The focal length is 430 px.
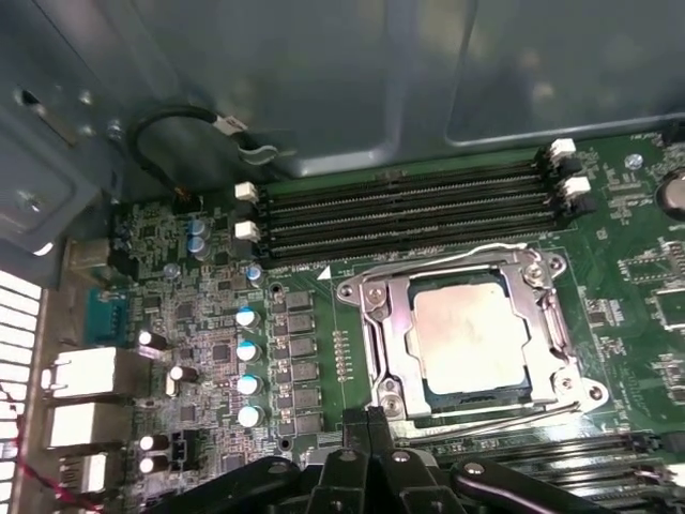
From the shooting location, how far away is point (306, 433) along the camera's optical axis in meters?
0.170

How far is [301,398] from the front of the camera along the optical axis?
0.559 feet

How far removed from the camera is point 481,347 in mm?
171

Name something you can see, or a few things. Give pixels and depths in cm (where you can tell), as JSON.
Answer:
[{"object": "thin wire lever", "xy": [448, 260]}, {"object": "cpu cover", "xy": [378, 322], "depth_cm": 18.2}]

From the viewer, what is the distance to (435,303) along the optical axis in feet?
0.590

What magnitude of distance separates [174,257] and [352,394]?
0.350 ft

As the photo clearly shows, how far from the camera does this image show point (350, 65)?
15.8 cm

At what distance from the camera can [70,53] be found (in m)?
0.136

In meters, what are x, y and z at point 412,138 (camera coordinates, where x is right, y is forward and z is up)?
(0.034, 0.200, 0.058)

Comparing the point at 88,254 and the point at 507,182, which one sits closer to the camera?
the point at 88,254

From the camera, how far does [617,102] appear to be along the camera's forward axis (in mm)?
191

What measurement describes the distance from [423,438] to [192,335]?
10.9 centimetres

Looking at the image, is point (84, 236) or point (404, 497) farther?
point (84, 236)

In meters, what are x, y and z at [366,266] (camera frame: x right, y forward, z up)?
(0.012, 0.196, -0.002)

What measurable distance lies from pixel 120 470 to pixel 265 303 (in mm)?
88

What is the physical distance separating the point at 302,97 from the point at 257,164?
0.045 metres

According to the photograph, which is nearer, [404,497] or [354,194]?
[404,497]

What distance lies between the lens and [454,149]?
0.209 metres
